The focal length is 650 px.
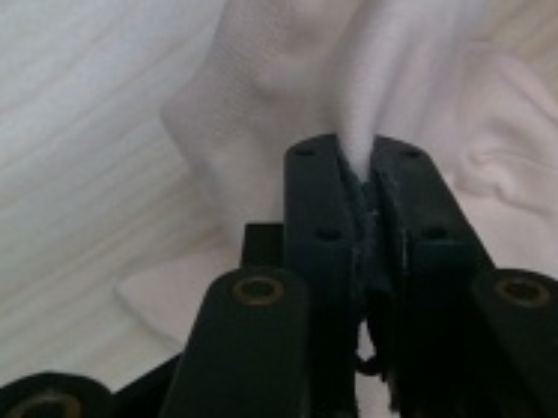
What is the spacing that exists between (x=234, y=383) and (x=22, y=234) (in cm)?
16.1

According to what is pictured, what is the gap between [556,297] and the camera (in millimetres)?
72

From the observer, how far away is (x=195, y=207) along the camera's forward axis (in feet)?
0.67

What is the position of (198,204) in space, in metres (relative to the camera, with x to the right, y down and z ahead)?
(-0.025, -0.002, 0.203)

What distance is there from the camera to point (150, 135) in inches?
7.98

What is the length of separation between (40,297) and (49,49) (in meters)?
0.08

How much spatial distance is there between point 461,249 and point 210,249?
13.2 cm

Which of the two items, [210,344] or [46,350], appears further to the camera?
[46,350]

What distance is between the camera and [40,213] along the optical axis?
0.663 feet

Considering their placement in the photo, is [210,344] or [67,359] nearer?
[210,344]

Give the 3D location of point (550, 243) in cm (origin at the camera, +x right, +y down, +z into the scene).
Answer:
(8.4, 1.0, 19.9)

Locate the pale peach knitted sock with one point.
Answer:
(365, 25)

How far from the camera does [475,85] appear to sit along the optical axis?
0.19m

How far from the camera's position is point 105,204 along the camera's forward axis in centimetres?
20.3

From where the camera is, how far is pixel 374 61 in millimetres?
110

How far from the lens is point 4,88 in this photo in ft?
0.66

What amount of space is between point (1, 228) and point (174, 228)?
53 mm
